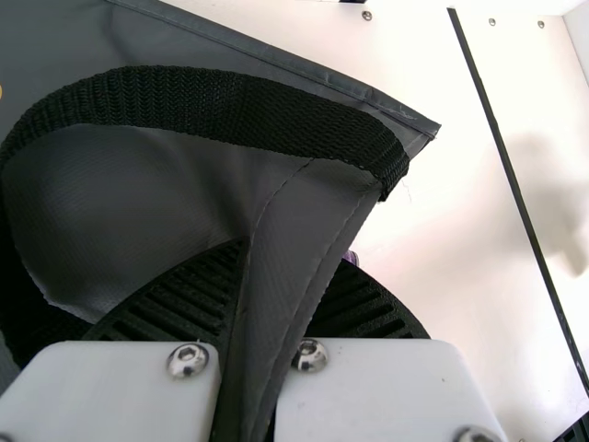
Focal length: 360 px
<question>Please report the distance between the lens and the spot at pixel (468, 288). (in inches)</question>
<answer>17.3 in.</answer>
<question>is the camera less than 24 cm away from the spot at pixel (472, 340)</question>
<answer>No.</answer>
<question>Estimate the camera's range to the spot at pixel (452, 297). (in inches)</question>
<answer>16.8 in.</answer>
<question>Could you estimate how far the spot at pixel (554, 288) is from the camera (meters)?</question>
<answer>0.507 m.</answer>
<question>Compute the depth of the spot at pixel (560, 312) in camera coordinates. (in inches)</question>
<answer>19.8 in.</answer>
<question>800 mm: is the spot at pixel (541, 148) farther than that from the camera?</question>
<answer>No.</answer>
